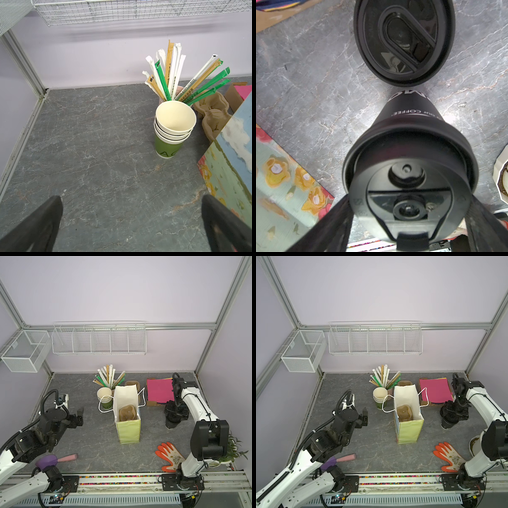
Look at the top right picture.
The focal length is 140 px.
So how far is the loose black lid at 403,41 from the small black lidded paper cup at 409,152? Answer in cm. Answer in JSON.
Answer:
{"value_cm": 9.4}
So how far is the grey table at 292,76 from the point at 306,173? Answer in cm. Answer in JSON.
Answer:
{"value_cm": 15.2}
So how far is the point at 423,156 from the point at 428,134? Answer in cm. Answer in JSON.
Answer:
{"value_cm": 1.3}
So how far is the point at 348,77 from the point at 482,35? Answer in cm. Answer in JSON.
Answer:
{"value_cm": 15.8}
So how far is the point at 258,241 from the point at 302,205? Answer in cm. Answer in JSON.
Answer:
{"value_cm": 5.6}
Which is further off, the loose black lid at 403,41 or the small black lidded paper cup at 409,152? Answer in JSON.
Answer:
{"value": "loose black lid"}
